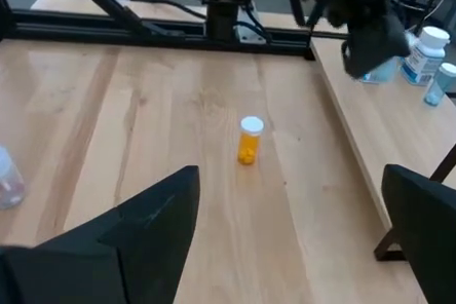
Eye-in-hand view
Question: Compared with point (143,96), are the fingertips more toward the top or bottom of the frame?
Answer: bottom

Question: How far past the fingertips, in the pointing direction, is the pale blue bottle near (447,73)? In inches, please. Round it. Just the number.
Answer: 14

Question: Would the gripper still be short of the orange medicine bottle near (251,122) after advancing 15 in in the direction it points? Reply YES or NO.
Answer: NO

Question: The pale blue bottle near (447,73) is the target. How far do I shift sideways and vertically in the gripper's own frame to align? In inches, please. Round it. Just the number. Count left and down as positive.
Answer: [-10, 2]

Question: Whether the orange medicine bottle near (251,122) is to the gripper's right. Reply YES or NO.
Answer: NO

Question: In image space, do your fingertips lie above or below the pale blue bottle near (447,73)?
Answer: below

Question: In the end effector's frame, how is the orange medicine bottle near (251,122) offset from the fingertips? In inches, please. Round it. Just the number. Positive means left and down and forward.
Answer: [1, 3, 10]

